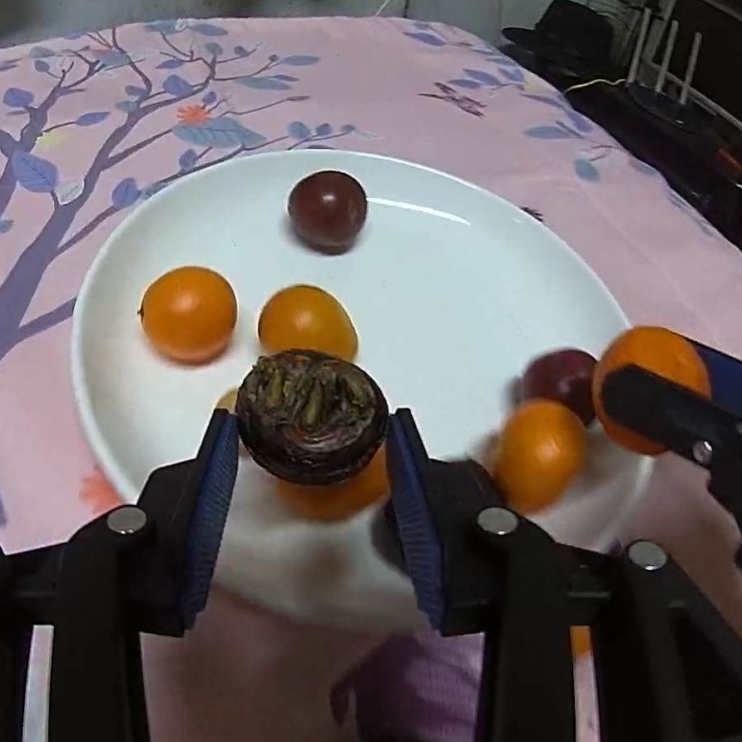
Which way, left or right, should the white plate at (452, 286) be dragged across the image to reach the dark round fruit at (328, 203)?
Left
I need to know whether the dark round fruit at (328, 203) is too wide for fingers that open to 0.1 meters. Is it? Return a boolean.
False
